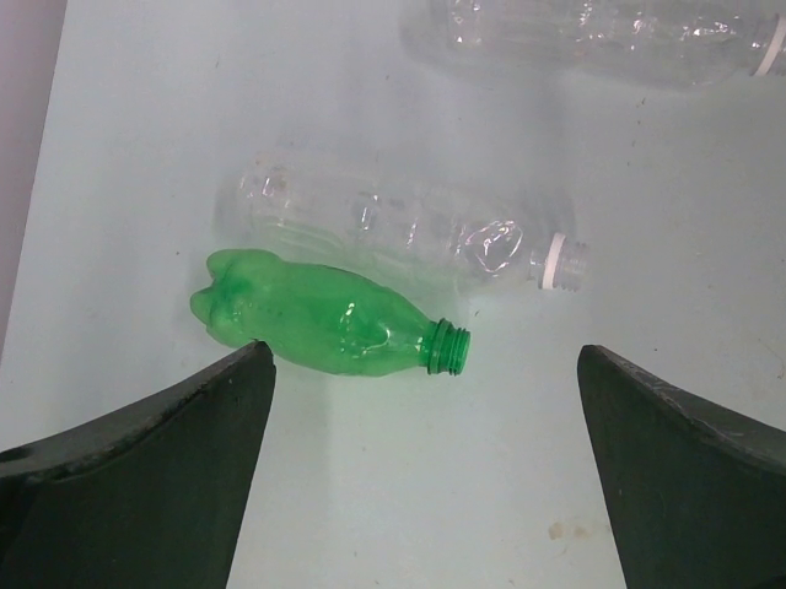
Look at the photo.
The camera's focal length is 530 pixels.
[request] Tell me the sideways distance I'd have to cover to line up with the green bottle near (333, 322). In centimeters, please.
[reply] left: 4.9
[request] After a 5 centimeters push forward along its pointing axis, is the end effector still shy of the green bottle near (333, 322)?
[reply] Yes.
